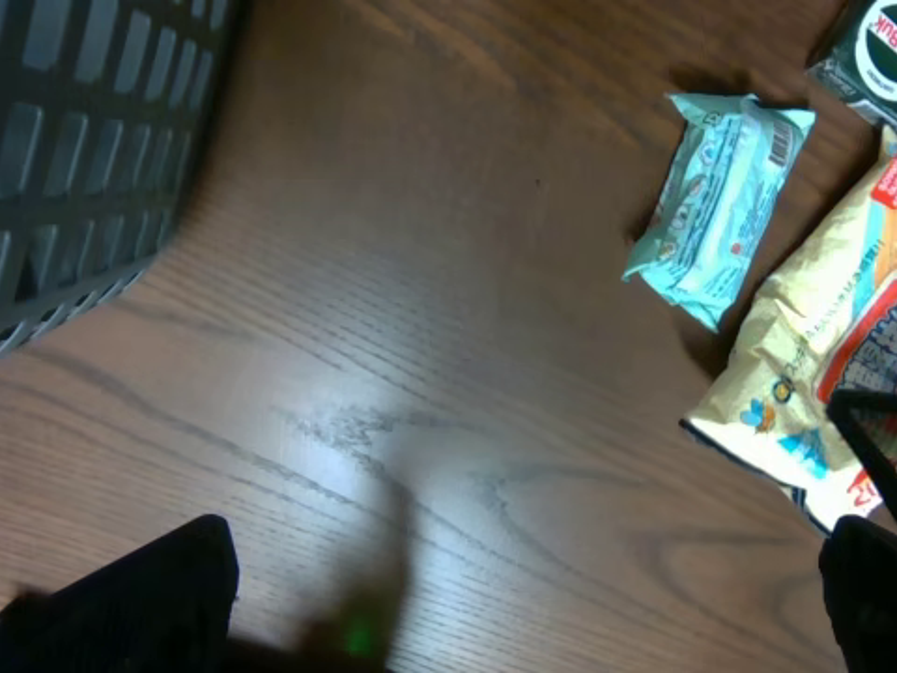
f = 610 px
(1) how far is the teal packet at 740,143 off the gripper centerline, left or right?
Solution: 0.108m right
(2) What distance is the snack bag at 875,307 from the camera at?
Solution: 0.329m
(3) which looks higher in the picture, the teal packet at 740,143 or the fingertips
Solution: the teal packet at 740,143
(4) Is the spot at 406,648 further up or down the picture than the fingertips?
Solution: down
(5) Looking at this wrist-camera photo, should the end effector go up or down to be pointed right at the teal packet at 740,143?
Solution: up
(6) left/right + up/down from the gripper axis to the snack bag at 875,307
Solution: 0.192m right / 0.058m down
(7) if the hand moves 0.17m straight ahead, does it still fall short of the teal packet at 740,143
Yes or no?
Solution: yes
